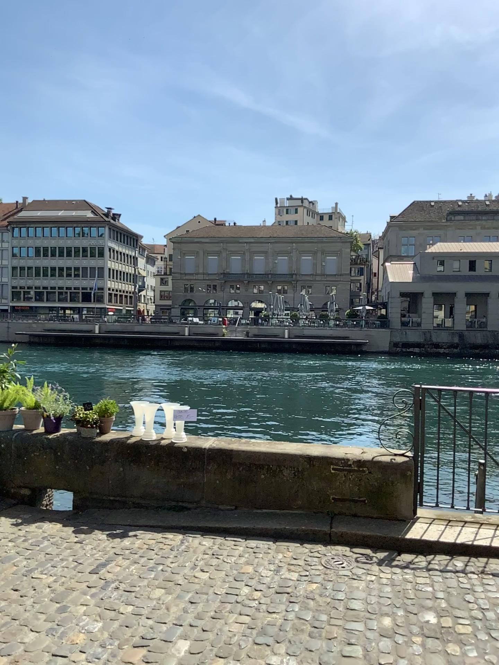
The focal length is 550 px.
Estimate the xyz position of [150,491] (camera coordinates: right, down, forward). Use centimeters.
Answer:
(-85, 137, 474)

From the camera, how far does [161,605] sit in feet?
9.96

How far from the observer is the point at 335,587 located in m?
3.26

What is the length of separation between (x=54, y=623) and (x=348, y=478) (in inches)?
95.5

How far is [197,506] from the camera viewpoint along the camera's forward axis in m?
4.65

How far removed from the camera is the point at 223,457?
4648 mm

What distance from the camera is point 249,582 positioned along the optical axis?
10.9 feet

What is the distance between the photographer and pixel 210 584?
10.8 feet

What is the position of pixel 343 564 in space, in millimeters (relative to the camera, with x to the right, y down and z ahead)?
(600, 1514, 3594)

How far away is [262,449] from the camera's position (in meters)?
4.61

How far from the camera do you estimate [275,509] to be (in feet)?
14.8

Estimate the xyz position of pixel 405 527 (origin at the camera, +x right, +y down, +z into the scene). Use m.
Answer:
(1.18, 1.50, 4.23)

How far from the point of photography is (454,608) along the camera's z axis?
3.02 metres

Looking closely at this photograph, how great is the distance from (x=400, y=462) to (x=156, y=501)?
6.77ft
